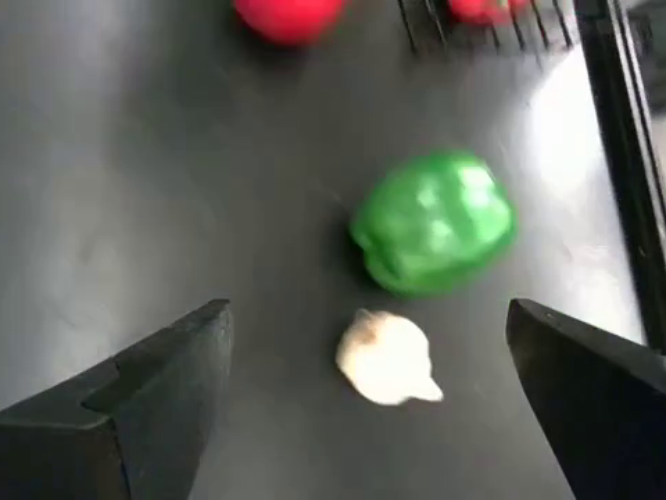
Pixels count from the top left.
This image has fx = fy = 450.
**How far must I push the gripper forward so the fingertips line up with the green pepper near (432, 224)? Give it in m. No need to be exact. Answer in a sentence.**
In the pointing direction, the distance still to close between the jaws and the green pepper near (432, 224) is 0.12 m.

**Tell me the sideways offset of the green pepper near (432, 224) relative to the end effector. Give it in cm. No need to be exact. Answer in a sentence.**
The TCP must translate sideways to align with the green pepper near (432, 224), by 3 cm to the right.

